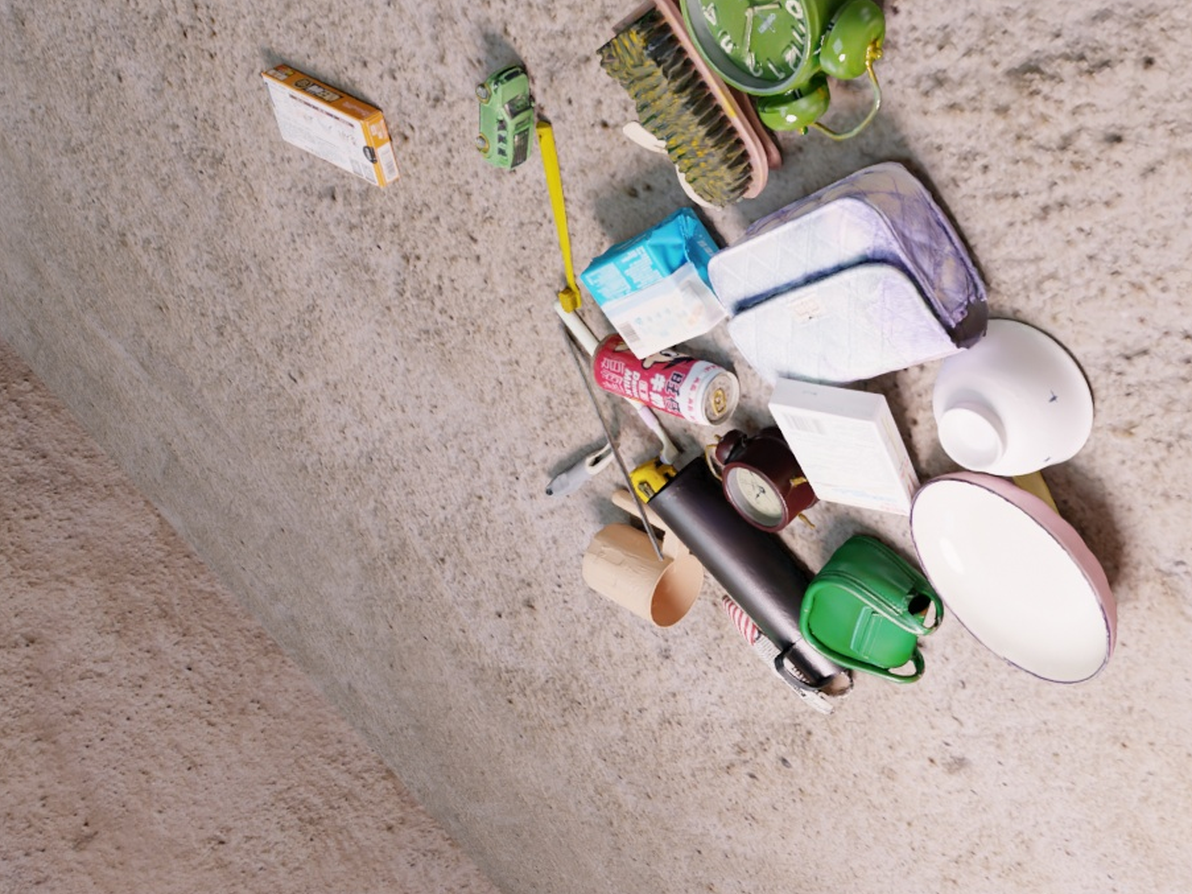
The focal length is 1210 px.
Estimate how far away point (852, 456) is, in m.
0.92
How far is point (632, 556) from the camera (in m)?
1.24
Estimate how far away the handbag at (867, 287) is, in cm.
85.1
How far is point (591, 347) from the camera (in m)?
1.14
